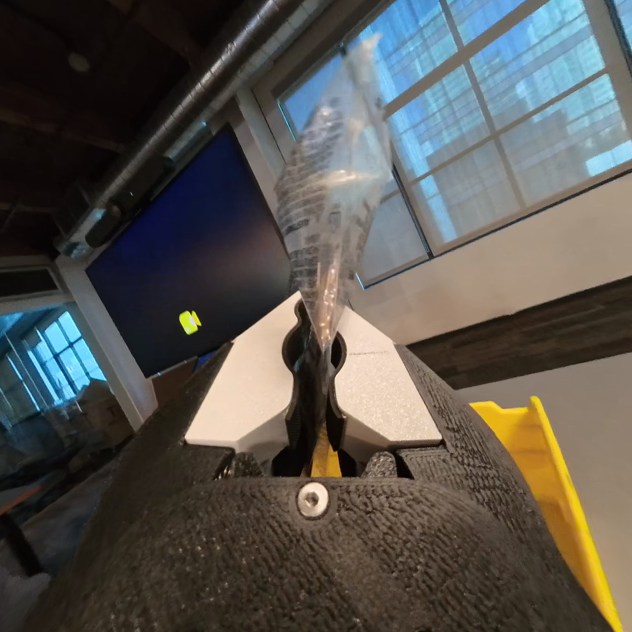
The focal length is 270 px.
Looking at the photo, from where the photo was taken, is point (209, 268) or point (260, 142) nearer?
point (209, 268)

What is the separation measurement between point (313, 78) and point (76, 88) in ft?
6.703

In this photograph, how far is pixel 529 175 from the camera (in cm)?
210.8

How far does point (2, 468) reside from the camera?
314.7cm

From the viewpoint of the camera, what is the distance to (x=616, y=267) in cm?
198.3

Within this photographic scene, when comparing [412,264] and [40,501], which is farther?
[40,501]

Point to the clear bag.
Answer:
(328, 205)

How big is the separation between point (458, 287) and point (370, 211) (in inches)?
104.31

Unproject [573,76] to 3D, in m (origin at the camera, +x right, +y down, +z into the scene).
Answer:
(1.840, -1.715, 1.896)

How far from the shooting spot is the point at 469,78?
82.89 inches

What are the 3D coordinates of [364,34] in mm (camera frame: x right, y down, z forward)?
(411, -2401, 2259)

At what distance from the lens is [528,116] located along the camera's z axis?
2034mm

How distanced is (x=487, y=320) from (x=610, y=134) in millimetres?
1528

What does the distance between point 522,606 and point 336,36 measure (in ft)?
10.863

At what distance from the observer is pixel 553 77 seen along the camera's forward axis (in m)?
1.934

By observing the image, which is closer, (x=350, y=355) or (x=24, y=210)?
(x=350, y=355)

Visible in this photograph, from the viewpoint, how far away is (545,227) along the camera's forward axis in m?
2.087

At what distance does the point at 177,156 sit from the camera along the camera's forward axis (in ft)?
8.766
